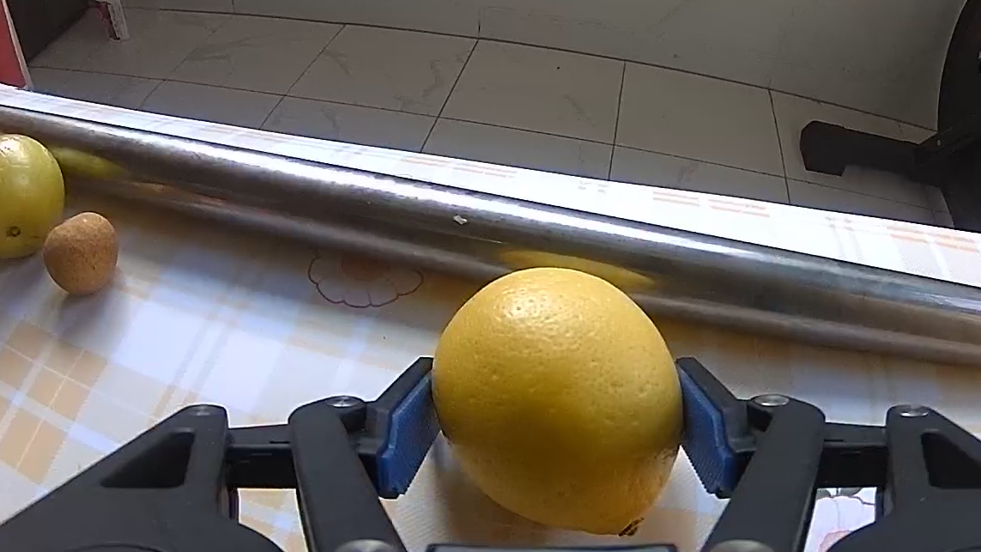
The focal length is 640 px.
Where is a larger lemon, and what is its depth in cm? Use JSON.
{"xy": [554, 382], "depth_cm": 10.7}
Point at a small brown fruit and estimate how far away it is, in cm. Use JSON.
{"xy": [82, 246], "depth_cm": 16.9}
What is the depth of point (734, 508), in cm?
6.6
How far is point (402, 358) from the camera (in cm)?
17.9
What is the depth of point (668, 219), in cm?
22.5
